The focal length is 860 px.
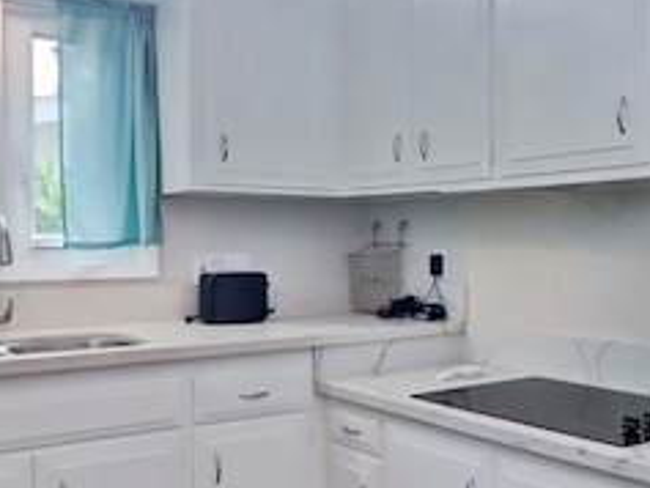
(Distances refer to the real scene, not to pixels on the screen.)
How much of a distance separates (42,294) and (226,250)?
27.1 inches

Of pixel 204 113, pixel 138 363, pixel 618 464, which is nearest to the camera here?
pixel 618 464

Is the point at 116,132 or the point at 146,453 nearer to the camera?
the point at 146,453

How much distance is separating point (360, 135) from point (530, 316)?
91cm

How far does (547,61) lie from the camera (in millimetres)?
2338

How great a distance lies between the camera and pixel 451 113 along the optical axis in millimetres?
2698

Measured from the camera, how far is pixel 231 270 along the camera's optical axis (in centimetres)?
330

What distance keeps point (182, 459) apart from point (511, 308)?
3.89 ft

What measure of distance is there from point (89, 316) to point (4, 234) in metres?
0.44

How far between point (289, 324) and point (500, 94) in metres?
1.16

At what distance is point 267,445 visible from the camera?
2703 millimetres

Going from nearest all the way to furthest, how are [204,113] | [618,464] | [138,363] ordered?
[618,464] < [138,363] < [204,113]

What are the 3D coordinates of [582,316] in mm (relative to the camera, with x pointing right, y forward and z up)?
(817, 2637, -231)

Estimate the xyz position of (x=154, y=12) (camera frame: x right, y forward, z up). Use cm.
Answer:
(-60, 318, 83)

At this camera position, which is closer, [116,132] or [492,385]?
[492,385]

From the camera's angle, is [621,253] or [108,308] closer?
[621,253]

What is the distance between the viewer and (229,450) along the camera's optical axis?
8.65 ft

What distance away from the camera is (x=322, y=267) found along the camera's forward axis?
11.5 ft

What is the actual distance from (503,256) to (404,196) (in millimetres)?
435

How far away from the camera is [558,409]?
7.25 ft

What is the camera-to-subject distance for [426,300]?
325 cm

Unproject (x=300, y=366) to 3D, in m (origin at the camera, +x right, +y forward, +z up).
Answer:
(-0.07, 2.77, -0.40)

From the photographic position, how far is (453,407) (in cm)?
229
